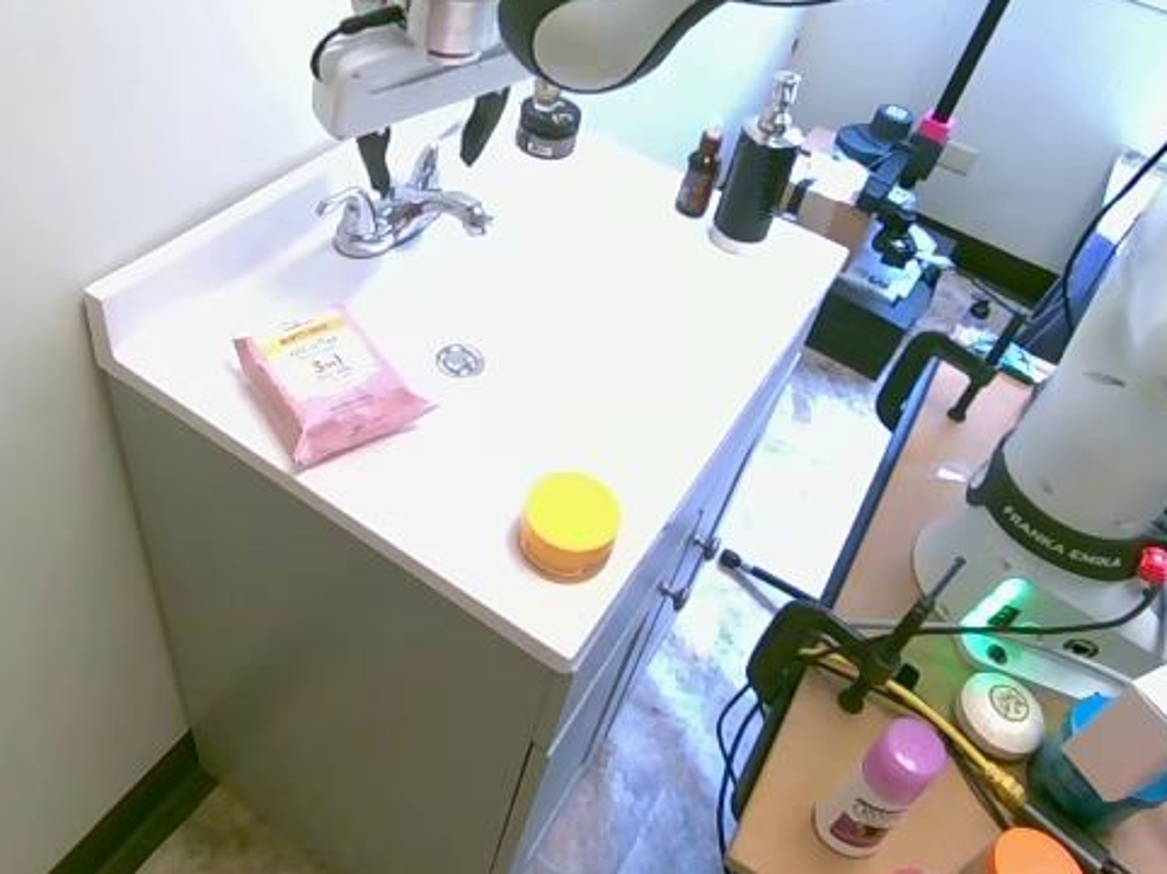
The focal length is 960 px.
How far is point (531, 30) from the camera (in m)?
0.543
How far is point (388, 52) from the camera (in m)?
0.665
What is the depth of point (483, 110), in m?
0.790
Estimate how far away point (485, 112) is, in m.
0.795
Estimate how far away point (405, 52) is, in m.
0.673
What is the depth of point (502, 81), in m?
0.760
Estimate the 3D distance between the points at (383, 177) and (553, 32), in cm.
28.6
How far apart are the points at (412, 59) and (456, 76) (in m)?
0.051
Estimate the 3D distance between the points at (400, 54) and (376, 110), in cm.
5.0
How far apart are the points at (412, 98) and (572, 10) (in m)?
0.217
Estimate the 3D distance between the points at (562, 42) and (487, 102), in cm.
25.2
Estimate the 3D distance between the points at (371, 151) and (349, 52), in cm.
11.3
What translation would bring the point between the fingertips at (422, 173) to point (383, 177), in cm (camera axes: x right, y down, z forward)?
-2.7, 1.2, -4.7
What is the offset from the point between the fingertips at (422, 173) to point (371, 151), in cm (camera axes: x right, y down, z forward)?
-3.2, -0.4, -7.7
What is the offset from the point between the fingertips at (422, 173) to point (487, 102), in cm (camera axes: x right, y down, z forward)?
5.9, -4.9, -5.1
